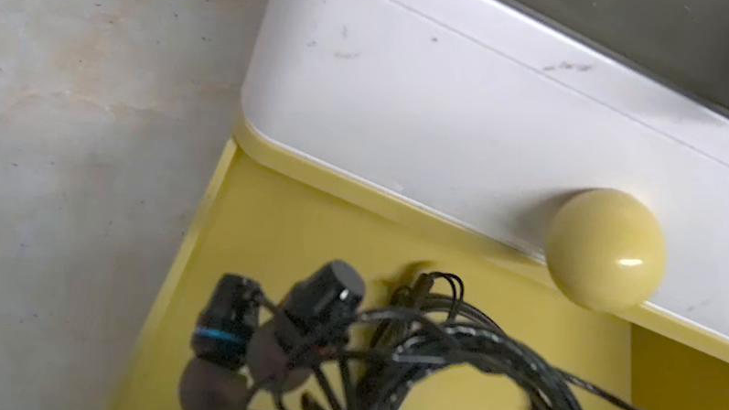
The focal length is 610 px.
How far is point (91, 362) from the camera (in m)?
0.201
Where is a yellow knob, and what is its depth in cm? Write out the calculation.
Position in the image: (602, 243)
Opposite edges: (605, 189), (605, 311)
Size in the image = 311 - 189 = 122 px
Actual size: about 2.8 cm
Distance = focal length * actual size / size in the image = 610 * 2.8 / 122 = 14.0 cm
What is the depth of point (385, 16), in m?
0.128
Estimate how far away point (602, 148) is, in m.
0.143
